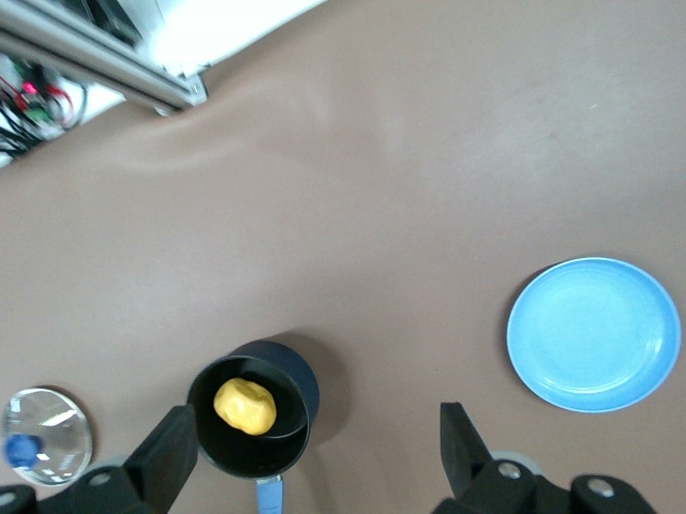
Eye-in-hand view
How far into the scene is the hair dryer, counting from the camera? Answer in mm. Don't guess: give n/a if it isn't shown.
n/a
Find the depth of the pot. Answer in mm. Don't guess: give n/a if it isn't shown.
555 millimeters
Does point <617, 466> fall at a range of less than 1000 millimeters from the camera?
yes
